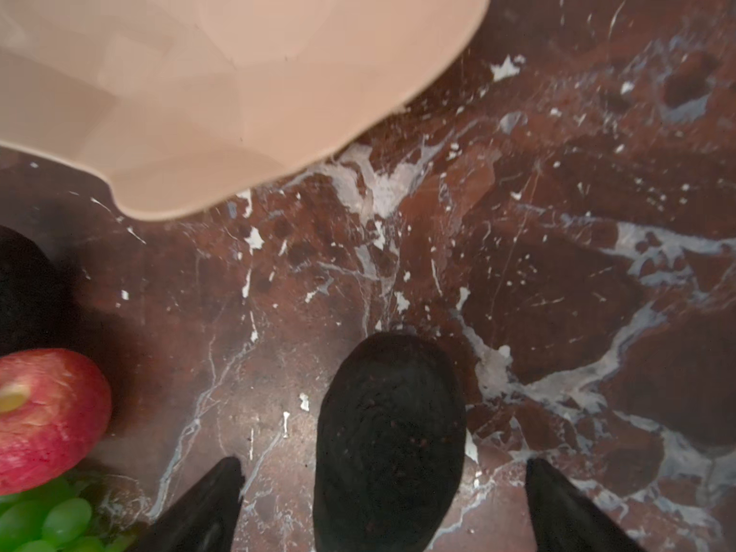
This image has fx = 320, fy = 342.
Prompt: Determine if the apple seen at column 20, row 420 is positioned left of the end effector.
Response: Yep.

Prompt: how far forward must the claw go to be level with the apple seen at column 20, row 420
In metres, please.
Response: 0.038 metres.

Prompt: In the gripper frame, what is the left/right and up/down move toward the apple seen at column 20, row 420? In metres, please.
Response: 0.150 metres left, then 0.020 metres down.

